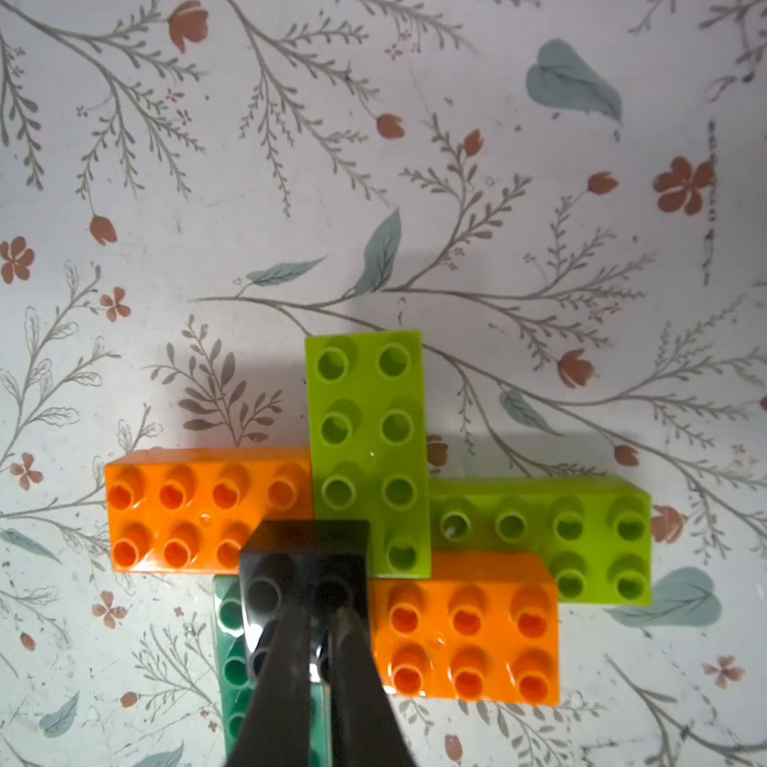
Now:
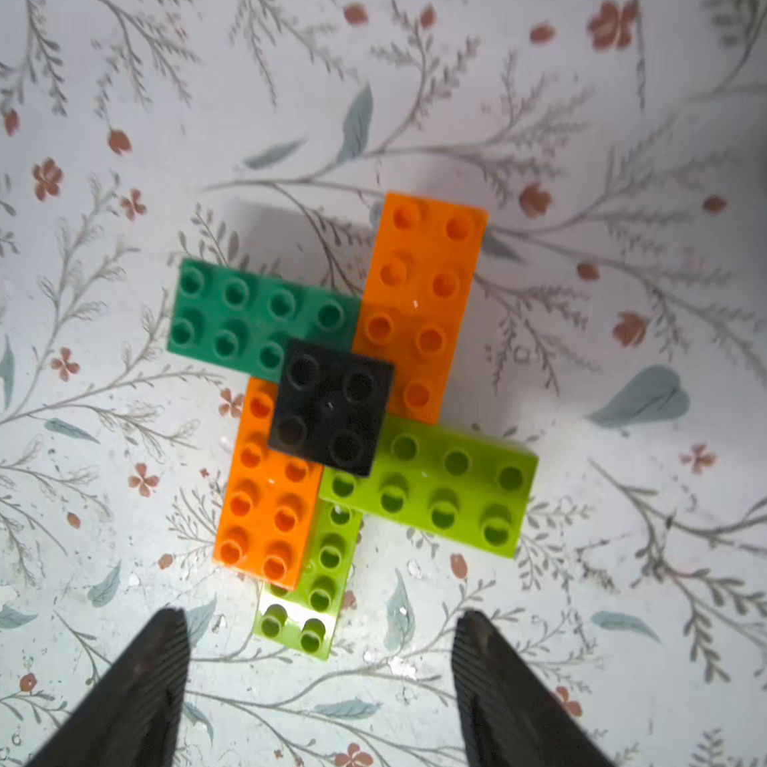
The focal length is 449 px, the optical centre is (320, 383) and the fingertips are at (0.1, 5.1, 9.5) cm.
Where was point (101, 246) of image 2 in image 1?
[75, 345]
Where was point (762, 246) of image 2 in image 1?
out of view
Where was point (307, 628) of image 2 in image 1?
out of view
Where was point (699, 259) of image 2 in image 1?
[749, 460]
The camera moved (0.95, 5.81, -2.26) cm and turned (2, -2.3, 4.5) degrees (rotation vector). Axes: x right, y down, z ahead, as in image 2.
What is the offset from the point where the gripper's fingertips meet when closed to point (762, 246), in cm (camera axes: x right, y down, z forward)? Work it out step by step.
In image 1: out of view, so can't triangulate
Estimated depth ~ 15.5 cm
Right of the camera ~ 15.3 cm
Down from the camera ~ -4.4 cm
Offset = (right, down, depth) - fingertips = (15.3, -4.4, 15.5) - (0.1, 5.1, 9.5) = (15.2, -9.5, 6.0) cm
If I closed now, would that point be between the fingertips? no
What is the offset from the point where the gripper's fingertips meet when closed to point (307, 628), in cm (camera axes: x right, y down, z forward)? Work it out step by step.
In image 1: out of view, so can't triangulate
Estimated depth ~ 17.4 cm
Right of the camera ~ -0.5 cm
Down from the camera ~ 8.9 cm
Offset = (right, down, depth) - fingertips = (-0.5, 8.9, 17.4) - (0.1, 5.1, 9.5) = (-0.6, 3.8, 7.9) cm
If I closed now, would that point be between the fingertips? no
